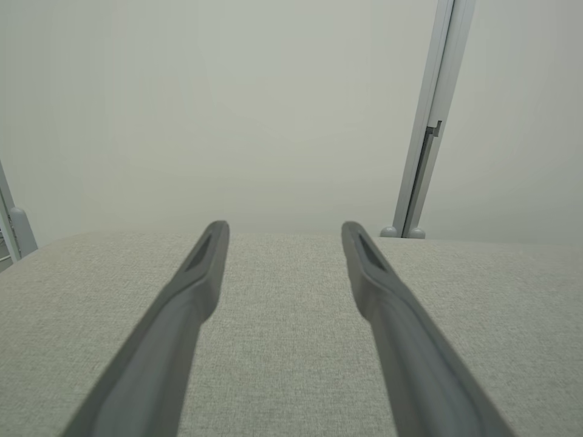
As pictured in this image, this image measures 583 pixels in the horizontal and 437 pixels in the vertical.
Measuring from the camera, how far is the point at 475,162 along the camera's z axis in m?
0.674

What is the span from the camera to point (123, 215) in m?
0.779

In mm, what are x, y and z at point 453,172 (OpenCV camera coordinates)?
(381, -109, 687)

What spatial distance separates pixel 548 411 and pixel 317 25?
647 mm

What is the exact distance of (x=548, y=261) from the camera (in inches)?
15.75

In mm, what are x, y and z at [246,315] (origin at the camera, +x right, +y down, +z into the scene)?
(-42, 93, 286)

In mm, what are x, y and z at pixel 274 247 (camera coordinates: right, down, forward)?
(-23, 40, 408)

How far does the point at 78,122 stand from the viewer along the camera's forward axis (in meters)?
0.674

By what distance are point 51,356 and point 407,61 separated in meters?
0.705

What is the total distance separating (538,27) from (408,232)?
0.501 m

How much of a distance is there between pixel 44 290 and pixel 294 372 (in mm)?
288

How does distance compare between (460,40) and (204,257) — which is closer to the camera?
(204,257)

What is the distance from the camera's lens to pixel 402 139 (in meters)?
0.658

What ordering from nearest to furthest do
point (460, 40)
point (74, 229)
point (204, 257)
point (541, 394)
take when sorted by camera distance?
1. point (204, 257)
2. point (541, 394)
3. point (460, 40)
4. point (74, 229)

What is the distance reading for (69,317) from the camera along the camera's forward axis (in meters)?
0.281

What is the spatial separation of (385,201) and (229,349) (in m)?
0.572

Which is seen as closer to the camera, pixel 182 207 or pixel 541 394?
pixel 541 394

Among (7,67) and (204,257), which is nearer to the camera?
(204,257)

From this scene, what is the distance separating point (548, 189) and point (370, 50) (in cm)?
54.9

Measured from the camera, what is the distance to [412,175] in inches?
27.47

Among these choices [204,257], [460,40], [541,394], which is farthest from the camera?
[460,40]

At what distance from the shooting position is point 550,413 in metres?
0.203

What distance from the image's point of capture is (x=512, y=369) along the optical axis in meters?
0.234
